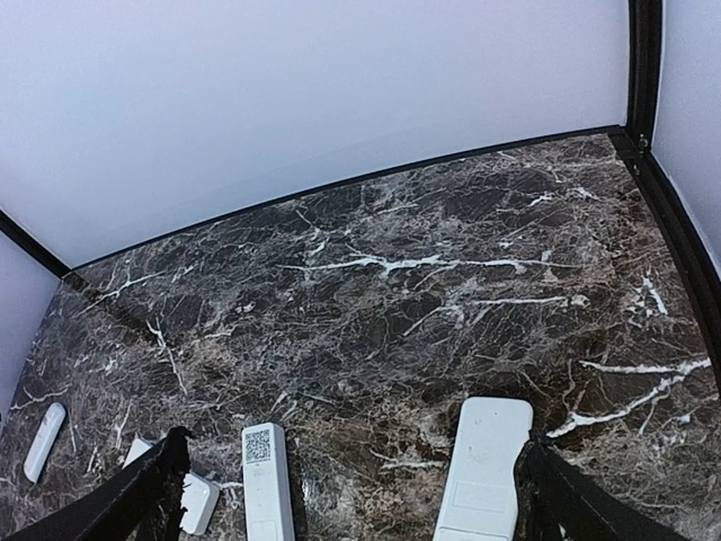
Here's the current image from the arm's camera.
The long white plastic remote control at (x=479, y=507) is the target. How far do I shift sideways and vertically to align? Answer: Right by 87mm, then down by 150mm
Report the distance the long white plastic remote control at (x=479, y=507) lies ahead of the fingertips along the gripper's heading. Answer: 66mm
